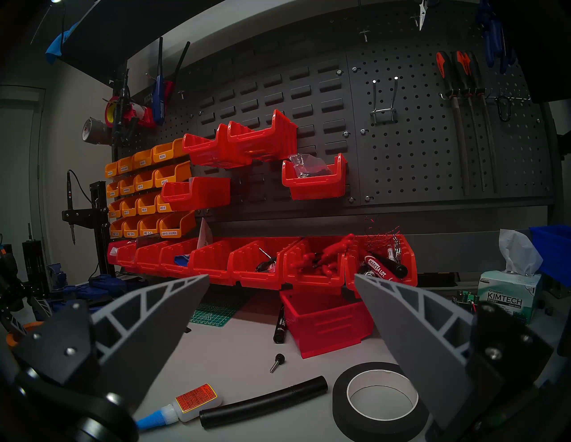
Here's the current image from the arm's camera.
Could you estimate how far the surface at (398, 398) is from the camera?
0.216 m
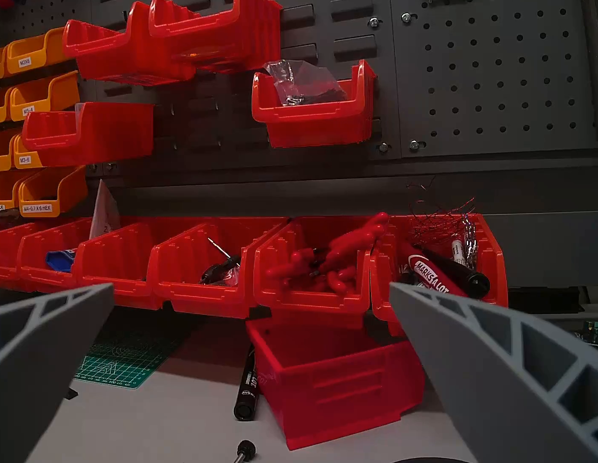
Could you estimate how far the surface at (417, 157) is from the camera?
0.498 m
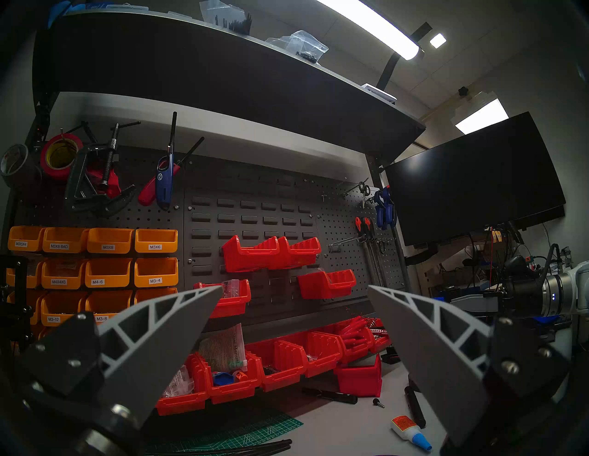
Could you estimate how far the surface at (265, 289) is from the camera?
0.667 m
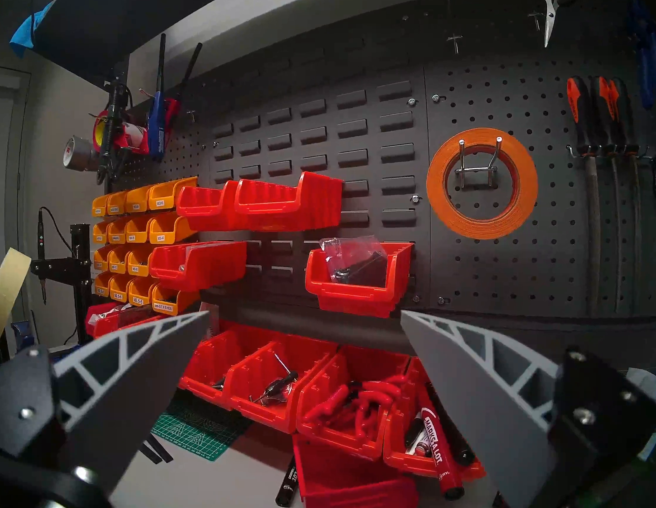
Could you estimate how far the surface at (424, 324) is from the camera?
0.097 m
